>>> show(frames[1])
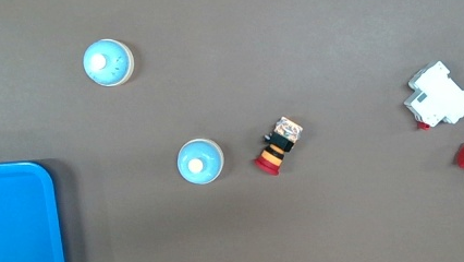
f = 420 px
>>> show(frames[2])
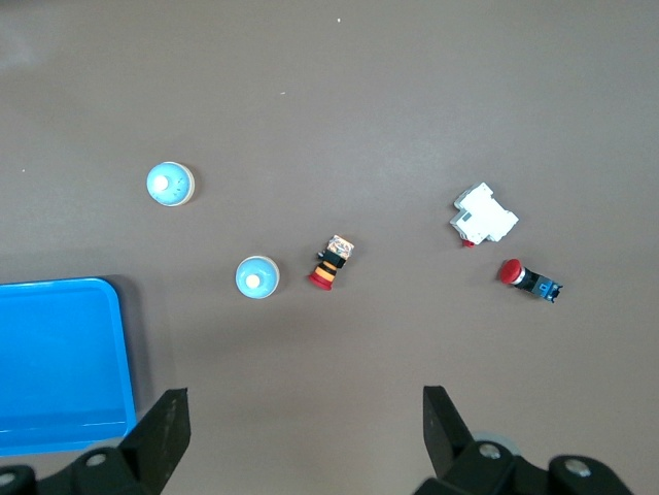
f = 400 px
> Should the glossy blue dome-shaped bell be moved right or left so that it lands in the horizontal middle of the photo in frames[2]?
right
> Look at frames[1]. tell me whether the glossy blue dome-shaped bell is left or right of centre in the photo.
left
